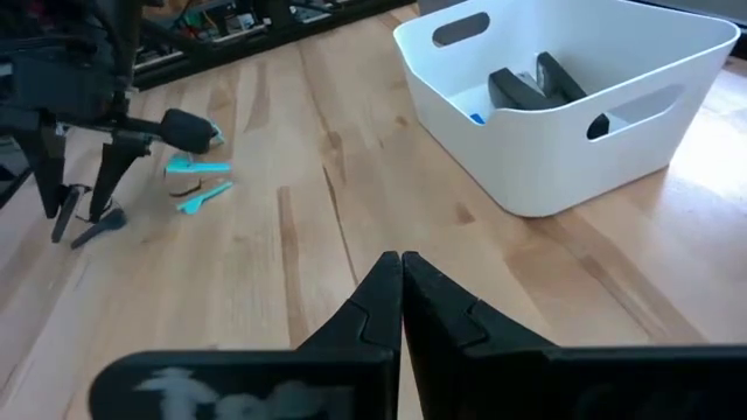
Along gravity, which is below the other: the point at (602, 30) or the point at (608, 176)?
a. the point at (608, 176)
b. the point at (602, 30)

a.

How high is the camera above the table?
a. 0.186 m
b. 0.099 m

a.

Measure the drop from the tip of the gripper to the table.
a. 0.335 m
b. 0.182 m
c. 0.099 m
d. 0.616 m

c.

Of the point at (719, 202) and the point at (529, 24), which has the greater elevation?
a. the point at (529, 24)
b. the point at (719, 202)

a.

